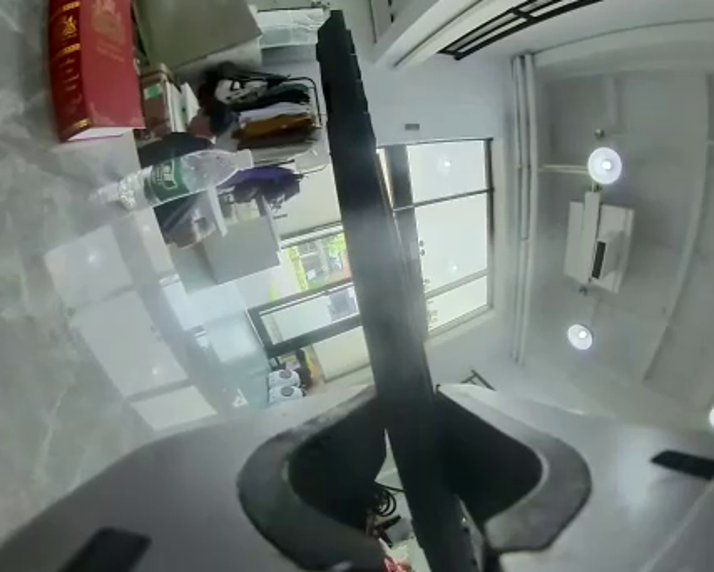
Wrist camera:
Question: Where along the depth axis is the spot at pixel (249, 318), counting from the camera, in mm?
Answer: Approximately 3443 mm.

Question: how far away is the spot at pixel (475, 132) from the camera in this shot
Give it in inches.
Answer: Approximately 123.3 in.

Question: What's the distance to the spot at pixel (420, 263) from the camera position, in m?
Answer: Approximately 3.964 m.

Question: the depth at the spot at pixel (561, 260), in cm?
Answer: Approximately 366.6 cm.

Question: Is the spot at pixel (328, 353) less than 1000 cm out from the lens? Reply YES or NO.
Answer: YES.

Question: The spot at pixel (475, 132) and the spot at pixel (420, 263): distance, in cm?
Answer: Approximately 229.0 cm.

